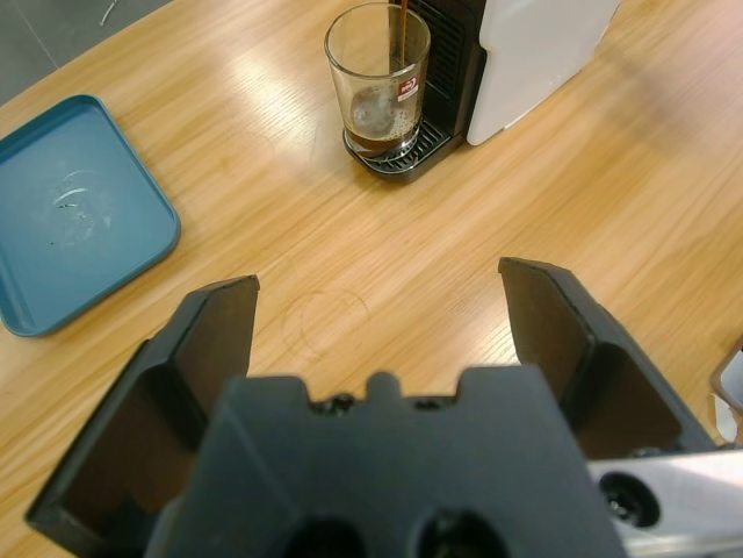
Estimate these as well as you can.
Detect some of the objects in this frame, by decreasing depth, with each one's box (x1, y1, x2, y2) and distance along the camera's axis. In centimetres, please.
1. blue tray: [0, 95, 180, 336], 32.8 cm
2. clear glass cup: [325, 3, 431, 160], 28.4 cm
3. black white coffee machine: [346, 0, 620, 181], 25.0 cm

